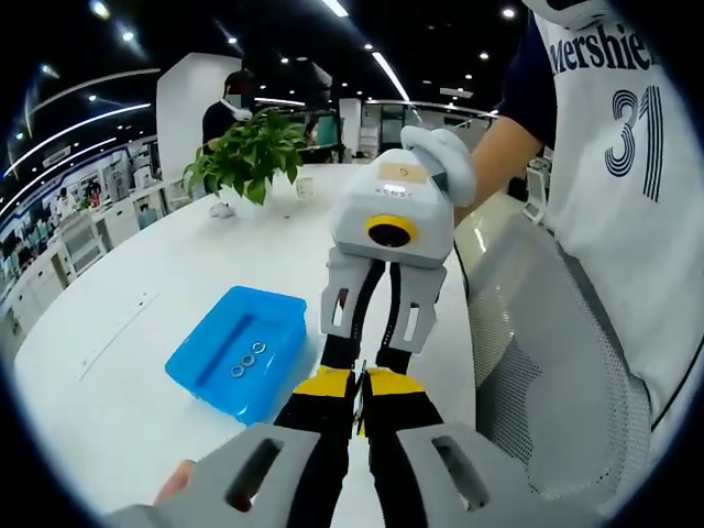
I'm trying to tell which is farther from the camera, the spot at (x=384, y=163) or the potted plant at (x=246, y=153).
Options: the spot at (x=384, y=163) | the potted plant at (x=246, y=153)
Answer: the potted plant at (x=246, y=153)
Along the viewing direction, how far away is the spot at (x=207, y=360)?
Options: 238 mm | 133 mm | 74 mm | 425 mm
Answer: 238 mm
Compute the depth of the spot at (x=473, y=308) in camera coordinates.
Options: 361 mm | 113 mm | 203 mm | 64 mm
Answer: 361 mm
The spot at (x=496, y=215) and the spot at (x=342, y=134): which is further from the camera?
Options: the spot at (x=342, y=134) | the spot at (x=496, y=215)
Answer: the spot at (x=496, y=215)
